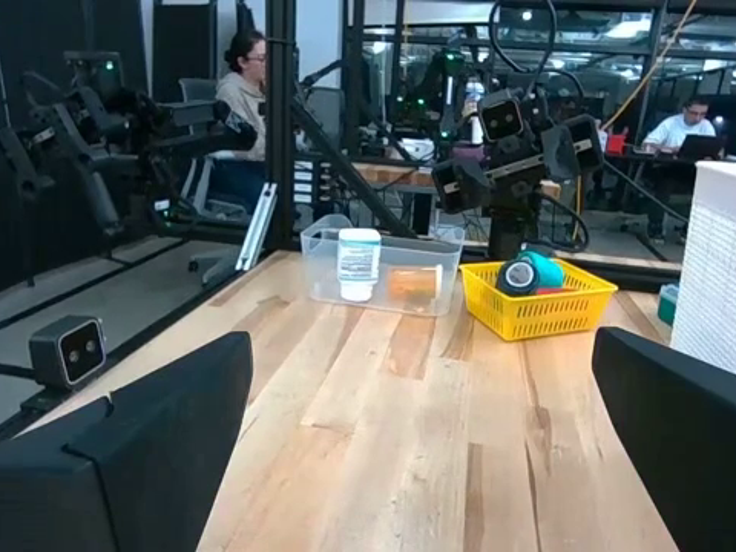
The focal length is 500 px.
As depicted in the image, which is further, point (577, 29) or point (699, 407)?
point (577, 29)

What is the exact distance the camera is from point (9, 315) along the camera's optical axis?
242.6cm

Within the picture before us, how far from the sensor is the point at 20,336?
2218 mm

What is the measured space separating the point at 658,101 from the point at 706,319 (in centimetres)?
424.5

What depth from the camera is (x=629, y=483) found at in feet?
1.129

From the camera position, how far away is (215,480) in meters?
0.090

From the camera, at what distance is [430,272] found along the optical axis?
58.7cm

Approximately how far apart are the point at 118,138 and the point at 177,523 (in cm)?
81.2

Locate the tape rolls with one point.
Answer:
(545, 269)

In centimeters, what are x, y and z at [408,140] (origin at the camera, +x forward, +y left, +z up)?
(204.8, -16.8, 55.7)

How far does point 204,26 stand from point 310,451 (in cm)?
326.0

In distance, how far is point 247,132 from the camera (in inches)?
38.47

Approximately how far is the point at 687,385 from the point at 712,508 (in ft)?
0.060

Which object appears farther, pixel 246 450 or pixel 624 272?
pixel 624 272

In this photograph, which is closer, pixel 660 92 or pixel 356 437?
pixel 356 437

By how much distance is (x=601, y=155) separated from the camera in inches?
21.24

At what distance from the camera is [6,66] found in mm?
2356

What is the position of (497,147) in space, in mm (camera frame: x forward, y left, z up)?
(573, -150, 148)
